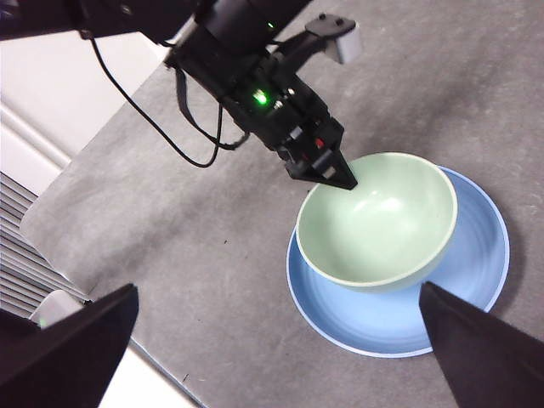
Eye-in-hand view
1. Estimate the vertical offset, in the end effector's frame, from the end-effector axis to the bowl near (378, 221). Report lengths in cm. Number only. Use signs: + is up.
-7.9
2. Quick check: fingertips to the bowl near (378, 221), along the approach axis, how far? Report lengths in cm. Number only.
23.6
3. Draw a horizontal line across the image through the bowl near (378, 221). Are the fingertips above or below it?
below
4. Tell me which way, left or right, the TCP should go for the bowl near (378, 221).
right
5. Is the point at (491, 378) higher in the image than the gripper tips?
no
